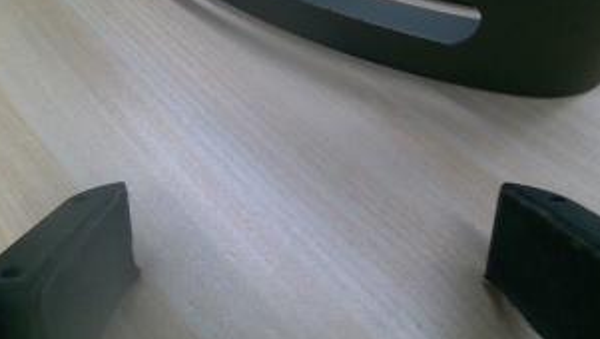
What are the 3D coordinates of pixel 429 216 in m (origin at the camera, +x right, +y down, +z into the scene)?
(0.033, 0.012, 0.113)

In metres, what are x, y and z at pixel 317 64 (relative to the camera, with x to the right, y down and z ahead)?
(0.005, -0.032, 0.135)

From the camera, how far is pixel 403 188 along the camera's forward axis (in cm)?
11.7

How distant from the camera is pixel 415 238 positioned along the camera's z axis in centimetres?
11.0

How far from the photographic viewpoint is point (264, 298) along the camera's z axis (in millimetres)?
100

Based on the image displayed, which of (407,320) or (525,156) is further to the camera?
(525,156)

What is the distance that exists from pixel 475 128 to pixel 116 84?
0.346ft

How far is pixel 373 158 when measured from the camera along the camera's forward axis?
12.0 cm

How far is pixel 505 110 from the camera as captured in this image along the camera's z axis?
0.431 feet

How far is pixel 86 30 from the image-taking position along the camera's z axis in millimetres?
136

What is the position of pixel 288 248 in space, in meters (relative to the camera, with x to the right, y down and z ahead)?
(-0.003, 0.019, 0.106)

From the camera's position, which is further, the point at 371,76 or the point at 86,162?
the point at 371,76

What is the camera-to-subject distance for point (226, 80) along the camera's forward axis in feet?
0.43

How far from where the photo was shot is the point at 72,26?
5.37 inches

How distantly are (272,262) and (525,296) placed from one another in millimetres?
53

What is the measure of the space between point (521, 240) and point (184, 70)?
0.10 metres

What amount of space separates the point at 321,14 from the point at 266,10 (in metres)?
0.02

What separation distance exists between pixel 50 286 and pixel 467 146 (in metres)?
0.11

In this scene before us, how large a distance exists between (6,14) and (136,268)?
101 mm

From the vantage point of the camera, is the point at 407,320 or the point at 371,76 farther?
the point at 371,76

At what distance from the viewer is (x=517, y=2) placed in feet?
0.36
